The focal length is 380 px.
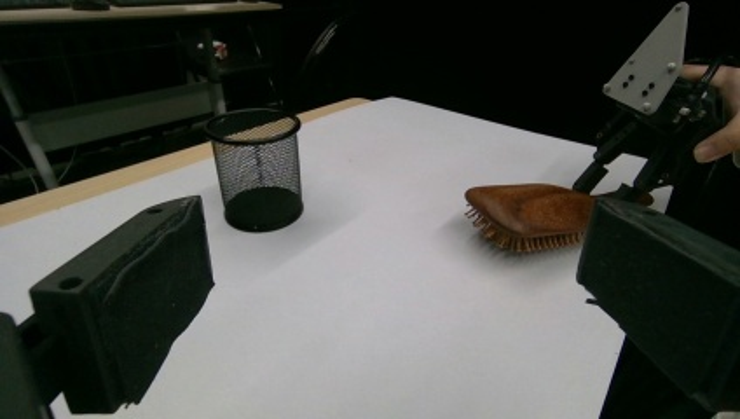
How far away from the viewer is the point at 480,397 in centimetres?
23.6

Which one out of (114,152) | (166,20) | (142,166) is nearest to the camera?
(142,166)

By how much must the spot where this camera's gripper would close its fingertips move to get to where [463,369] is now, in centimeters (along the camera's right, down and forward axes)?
(5.3, 10.1, 14.1)

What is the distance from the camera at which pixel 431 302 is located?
304mm

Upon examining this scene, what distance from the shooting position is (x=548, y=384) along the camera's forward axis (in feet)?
0.803

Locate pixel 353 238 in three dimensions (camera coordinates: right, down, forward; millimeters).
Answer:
(-15, 29, 374)

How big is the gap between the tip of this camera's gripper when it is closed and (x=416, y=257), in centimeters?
24.6

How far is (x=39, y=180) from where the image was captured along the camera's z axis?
1652 millimetres

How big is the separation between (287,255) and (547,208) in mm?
242

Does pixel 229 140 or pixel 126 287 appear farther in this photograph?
pixel 229 140

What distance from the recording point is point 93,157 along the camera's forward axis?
1.942 m

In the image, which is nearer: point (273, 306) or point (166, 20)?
point (273, 306)

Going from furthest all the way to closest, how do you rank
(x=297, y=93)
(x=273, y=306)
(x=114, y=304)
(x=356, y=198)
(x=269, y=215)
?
(x=297, y=93), (x=356, y=198), (x=269, y=215), (x=273, y=306), (x=114, y=304)

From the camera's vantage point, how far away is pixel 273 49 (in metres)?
2.254

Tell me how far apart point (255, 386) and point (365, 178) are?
29.5 centimetres

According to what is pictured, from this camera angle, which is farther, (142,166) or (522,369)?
(142,166)

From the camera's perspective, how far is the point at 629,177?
50.6 centimetres

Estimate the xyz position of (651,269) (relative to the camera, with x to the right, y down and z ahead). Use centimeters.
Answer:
(5.5, 1.2, 7.2)

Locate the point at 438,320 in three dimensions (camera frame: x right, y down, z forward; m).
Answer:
(0.054, 0.085, 0.289)

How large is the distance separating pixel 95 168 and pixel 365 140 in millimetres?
1843

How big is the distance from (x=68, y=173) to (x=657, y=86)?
225.7cm

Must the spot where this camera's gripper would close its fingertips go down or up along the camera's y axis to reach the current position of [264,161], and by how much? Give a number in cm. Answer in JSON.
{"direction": "up", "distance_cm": 4.9}

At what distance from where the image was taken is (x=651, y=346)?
73mm

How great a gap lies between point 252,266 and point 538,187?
28.5 cm

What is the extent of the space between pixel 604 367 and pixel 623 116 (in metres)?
0.264

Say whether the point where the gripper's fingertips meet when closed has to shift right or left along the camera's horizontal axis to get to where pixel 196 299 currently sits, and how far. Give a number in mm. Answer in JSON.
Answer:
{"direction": "left", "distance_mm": 51}

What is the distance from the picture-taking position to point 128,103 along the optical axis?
1.605m
